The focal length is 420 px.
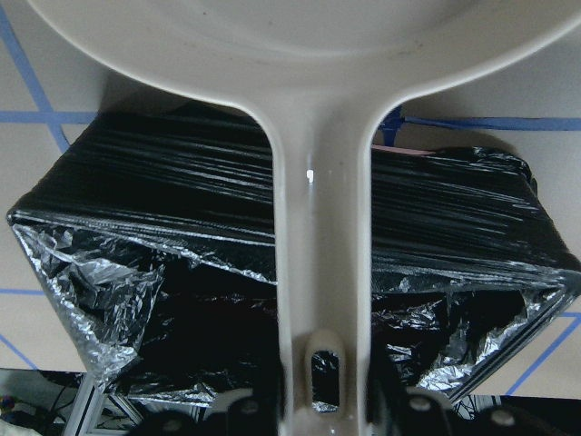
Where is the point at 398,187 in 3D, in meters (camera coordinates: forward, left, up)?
(0.250, -0.063, 0.019)

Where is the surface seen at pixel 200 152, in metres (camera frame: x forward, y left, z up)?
(0.251, 0.054, 0.040)

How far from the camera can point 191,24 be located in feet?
0.553

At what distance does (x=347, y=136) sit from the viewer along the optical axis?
12.3cm

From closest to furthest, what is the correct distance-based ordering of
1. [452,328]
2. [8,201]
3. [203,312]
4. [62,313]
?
[62,313], [452,328], [8,201], [203,312]

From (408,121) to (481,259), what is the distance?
0.105 m

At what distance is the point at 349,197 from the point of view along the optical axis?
0.123m

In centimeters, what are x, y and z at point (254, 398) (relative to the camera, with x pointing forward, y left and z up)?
(11.7, 1.0, -5.0)

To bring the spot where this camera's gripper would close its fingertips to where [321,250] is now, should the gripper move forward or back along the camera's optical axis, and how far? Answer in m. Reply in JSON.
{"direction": "back", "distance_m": 0.029}

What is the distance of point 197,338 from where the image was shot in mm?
401

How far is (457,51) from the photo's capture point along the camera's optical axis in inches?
5.42

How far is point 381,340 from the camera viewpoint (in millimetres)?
391

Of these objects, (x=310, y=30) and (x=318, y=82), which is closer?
(x=318, y=82)

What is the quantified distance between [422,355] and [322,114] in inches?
11.46

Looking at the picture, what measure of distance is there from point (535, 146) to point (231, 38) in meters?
0.224

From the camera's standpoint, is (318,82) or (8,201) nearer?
(318,82)

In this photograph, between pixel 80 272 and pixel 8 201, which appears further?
pixel 8 201

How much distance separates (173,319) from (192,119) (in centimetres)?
21.7

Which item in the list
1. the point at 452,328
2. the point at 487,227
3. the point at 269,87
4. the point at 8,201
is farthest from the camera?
the point at 8,201

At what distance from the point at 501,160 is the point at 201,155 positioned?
0.639 ft

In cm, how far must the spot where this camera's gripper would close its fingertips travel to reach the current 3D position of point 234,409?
5.6

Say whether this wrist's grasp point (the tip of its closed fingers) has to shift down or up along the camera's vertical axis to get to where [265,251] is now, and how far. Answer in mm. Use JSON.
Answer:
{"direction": "up", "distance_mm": 41}

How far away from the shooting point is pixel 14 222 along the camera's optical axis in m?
0.219

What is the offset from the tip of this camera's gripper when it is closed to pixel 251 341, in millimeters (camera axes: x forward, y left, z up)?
(251, 52, -61)

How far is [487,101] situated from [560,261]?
0.106 meters

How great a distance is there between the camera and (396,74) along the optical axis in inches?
5.37

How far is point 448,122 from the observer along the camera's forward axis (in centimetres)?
27.6
